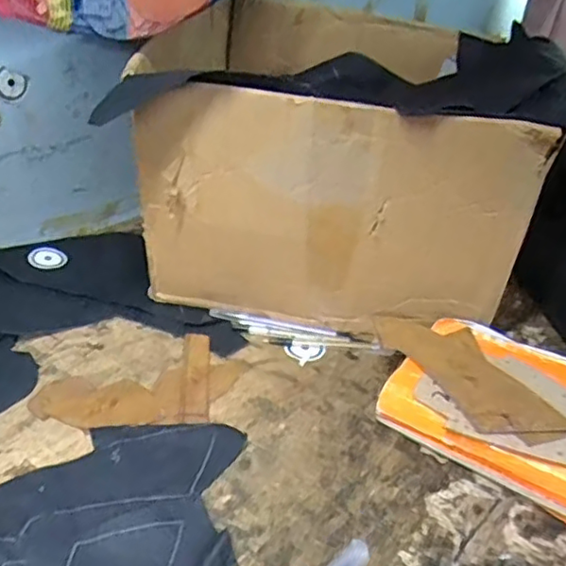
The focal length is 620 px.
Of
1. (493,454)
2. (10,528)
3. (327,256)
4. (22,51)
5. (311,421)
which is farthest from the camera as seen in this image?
(22,51)

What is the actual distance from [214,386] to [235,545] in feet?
0.530

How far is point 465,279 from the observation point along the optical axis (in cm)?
58.0

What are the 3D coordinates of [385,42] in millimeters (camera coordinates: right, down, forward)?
(125, -293, 768)

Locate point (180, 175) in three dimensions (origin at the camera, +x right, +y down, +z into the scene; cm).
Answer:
(-9.0, -9.4, 54.4)

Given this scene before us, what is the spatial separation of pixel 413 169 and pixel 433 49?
1.128 ft

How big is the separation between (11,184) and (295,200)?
1.139ft

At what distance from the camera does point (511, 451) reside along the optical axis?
45.3 cm

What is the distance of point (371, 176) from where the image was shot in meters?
0.513

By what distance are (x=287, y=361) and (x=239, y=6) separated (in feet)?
1.493

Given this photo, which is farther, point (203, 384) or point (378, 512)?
point (203, 384)

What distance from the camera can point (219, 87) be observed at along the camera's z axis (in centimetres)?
49.8

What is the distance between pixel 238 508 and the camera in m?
0.442

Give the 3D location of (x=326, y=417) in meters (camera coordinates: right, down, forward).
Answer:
(0.037, 0.115, 0.526)

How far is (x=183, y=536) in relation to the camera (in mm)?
411

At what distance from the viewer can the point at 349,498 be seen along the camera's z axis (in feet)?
1.494

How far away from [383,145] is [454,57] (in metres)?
0.358

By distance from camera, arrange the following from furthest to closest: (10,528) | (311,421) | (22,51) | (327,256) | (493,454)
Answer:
(22,51) > (327,256) > (311,421) > (493,454) > (10,528)

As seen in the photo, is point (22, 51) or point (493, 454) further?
point (22, 51)

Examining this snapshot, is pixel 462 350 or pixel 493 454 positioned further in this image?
pixel 462 350

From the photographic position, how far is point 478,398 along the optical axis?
48.8cm

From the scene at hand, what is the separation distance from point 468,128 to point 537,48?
26.2 cm

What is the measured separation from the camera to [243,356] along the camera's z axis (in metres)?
0.593
